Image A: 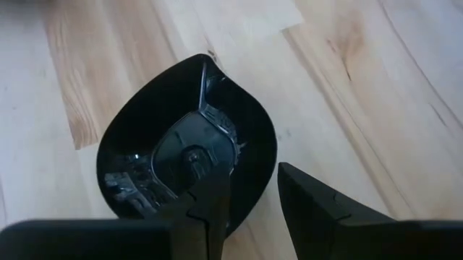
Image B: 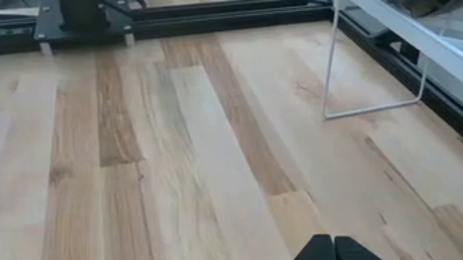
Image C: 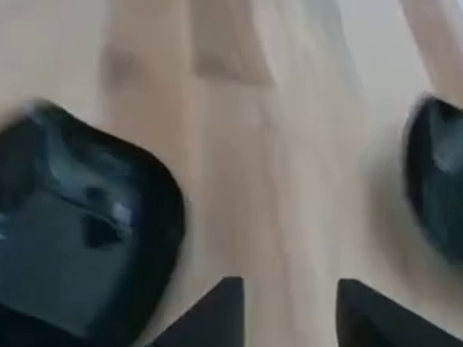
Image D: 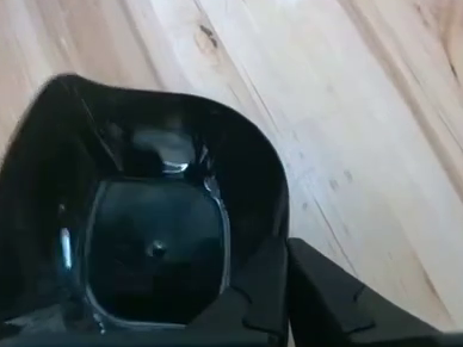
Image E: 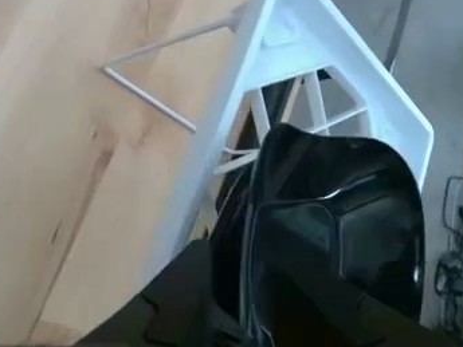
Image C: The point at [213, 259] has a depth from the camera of 204 mm.
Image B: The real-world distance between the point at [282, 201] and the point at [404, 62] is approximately 294 mm.
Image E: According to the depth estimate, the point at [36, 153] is 250 mm from the camera.
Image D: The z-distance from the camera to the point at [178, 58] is 149 mm.
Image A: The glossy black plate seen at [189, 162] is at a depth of 132 mm.
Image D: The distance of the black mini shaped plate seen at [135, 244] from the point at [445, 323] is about 107 mm.
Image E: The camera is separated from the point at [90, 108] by 273 mm.
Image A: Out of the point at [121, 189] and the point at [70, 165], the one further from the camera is the point at [70, 165].
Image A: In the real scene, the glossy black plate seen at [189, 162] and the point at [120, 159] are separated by 35 mm, point to point.
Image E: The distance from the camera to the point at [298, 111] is 383 mm.
